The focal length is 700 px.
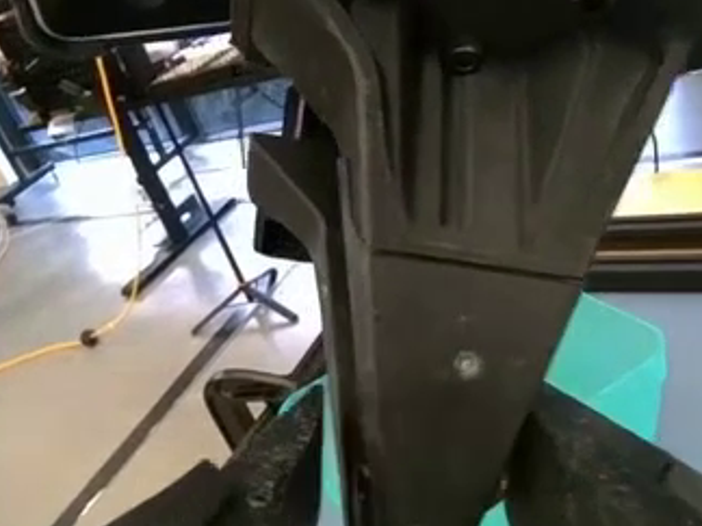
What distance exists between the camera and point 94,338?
261.7 cm

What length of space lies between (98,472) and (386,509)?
2.038 m

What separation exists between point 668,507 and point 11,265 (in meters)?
4.037

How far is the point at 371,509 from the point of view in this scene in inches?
3.47

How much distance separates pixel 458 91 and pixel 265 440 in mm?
49

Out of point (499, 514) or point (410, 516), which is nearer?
point (410, 516)

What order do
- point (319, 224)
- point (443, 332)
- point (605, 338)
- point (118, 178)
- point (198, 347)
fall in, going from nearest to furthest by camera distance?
point (443, 332) → point (319, 224) → point (605, 338) → point (198, 347) → point (118, 178)

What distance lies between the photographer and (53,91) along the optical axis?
2293mm

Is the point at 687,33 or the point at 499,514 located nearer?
the point at 687,33

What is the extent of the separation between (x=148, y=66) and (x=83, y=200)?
83.61 inches

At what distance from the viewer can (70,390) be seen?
2360 mm

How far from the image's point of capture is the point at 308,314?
2.277m

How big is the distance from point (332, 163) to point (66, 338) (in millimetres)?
2824

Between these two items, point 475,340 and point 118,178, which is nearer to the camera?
point 475,340

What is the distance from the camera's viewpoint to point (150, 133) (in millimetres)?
2879

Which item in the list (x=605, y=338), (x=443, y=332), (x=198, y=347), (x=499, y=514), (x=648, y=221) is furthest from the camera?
(x=198, y=347)

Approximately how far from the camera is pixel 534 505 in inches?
3.48

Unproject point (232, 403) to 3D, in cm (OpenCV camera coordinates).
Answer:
(-8.6, 10.3, 50.5)

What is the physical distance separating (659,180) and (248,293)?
1.987m

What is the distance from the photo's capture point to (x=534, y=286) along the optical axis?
3.35 inches

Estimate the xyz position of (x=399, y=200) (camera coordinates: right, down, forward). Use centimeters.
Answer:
(0.6, -0.7, 8.4)

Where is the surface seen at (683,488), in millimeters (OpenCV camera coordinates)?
(33, 22, 69)

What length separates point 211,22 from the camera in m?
0.147
